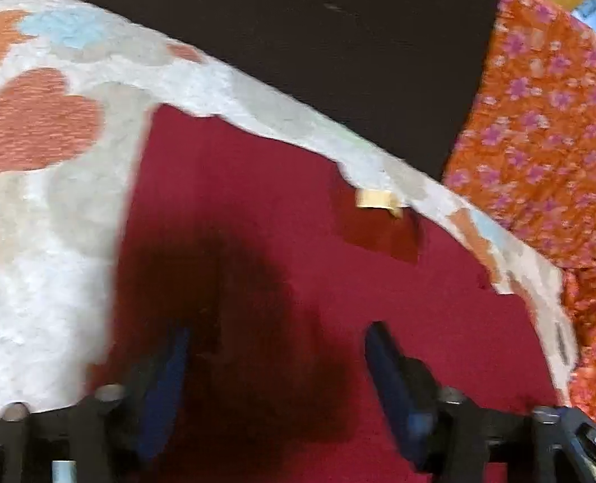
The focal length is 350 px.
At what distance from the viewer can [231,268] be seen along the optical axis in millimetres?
169

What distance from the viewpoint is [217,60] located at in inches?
12.53

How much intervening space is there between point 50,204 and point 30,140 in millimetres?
48

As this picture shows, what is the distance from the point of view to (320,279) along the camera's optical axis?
0.198 meters

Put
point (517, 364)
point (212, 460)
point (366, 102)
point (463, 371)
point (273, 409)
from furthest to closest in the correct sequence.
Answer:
point (366, 102) → point (517, 364) → point (463, 371) → point (273, 409) → point (212, 460)

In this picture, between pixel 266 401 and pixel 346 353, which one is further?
pixel 346 353

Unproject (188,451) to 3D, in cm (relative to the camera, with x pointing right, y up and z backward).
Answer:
(-4.5, -9.0, -12.2)

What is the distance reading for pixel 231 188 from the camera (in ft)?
0.636

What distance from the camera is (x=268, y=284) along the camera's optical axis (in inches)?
6.90

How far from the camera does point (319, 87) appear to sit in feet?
1.152

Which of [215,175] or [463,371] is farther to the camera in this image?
[463,371]

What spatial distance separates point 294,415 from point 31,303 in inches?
5.37

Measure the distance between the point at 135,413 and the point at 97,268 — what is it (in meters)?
0.107

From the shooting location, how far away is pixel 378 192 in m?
0.288

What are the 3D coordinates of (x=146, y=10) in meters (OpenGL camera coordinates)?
(-0.155, 0.244, -0.278)

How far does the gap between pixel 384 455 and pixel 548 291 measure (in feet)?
1.812

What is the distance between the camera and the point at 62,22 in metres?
0.205

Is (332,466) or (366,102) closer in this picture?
(332,466)

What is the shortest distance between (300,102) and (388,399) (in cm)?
34.0

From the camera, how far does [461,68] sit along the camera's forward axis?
1.061ft

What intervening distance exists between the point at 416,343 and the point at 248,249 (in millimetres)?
127

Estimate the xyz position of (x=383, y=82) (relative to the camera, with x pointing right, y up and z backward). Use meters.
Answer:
(0.096, 0.176, -0.347)

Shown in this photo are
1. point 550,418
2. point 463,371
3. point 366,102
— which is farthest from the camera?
point 366,102
